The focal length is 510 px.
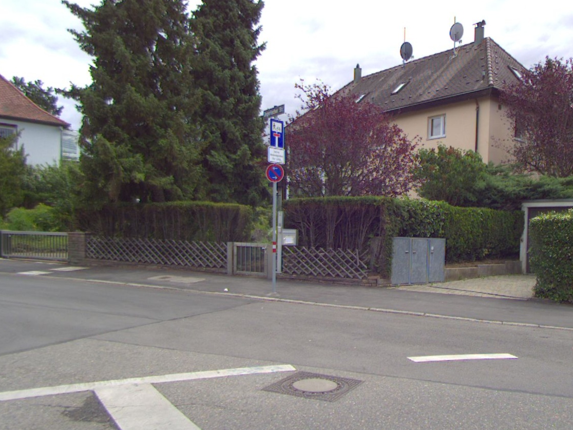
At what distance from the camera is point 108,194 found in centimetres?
1627

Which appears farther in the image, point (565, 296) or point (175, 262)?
point (175, 262)

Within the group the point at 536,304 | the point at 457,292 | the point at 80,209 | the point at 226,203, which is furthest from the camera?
the point at 80,209

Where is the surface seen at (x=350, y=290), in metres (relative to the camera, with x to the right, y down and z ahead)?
(1.52, 1.73, 11.91)

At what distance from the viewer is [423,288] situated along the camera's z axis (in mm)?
12039

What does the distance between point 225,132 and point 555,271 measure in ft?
38.2

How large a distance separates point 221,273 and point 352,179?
21.5 feet

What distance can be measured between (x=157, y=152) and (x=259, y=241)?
4.12m

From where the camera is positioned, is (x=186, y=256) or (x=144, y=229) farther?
(x=144, y=229)

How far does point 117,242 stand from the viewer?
1705 centimetres

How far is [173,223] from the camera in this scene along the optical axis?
1656cm

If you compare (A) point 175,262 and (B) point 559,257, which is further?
(A) point 175,262

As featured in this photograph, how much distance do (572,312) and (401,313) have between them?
3.58 meters

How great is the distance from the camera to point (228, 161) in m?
18.1

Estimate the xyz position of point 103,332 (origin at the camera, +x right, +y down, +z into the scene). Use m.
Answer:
(-2.56, 1.61, 7.46)

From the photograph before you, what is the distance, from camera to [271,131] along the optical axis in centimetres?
1202

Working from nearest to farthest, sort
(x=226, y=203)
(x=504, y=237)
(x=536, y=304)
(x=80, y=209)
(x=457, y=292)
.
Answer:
(x=536, y=304) → (x=457, y=292) → (x=226, y=203) → (x=504, y=237) → (x=80, y=209)

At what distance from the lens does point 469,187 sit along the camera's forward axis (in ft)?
55.0

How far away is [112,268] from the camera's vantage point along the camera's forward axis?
52.4ft

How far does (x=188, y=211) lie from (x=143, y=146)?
2.60 m

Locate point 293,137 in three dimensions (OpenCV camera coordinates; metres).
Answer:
(0.31, -2.63, 18.25)

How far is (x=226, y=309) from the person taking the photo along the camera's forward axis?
383 inches

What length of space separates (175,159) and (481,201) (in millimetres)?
10026
